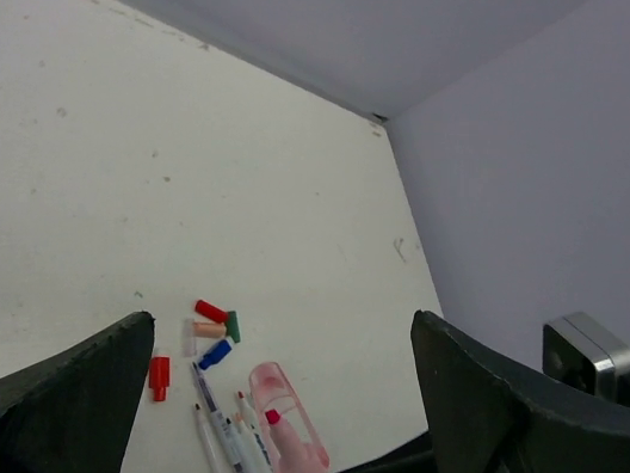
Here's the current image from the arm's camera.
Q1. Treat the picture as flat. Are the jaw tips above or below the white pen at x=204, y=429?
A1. above

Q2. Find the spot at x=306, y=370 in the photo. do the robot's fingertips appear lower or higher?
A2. higher

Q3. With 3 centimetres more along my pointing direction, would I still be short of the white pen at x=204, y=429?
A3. yes

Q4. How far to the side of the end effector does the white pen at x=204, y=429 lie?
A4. left by 8.4 centimetres

